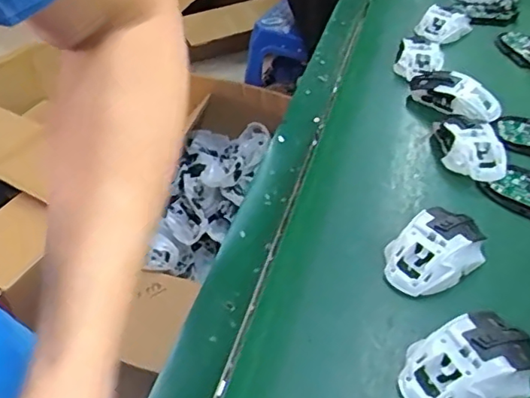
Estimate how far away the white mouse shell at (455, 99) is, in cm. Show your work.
Opposite edges: (409, 86), (500, 103)
True span ≈ 12.2 cm
Span in pixels = √((500 − 409)² + (103 − 86)²) = 93 px
Focal length ≈ 560 px
Distance from the camera = focal length × true span ÷ span in pixels = 560 × 12.2 ÷ 93 = 73.5 cm
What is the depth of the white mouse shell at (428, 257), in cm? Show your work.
Opposite edges: (383, 255), (484, 255)
True span ≈ 9.7 cm
Span in pixels = 484 − 383 = 101 px
Distance from the camera = focal length × true span ÷ span in pixels = 560 × 9.7 ÷ 101 = 53.8 cm
